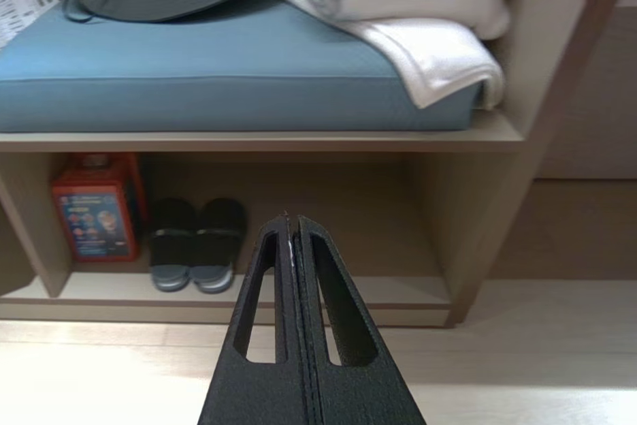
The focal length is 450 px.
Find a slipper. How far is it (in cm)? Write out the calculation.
Location: (171, 239)
Edges: (149, 244), (194, 246)
Size in the image = sqrt((194 - 149)^2 + (246 - 244)^2) = 45 px
Physical size: about 9.6 cm
Depth = focal length * physical size / size in the image = 450 * 9.6 / 45 = 96.0 cm
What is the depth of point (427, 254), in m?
0.951
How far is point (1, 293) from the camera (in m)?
0.900
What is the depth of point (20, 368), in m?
0.850
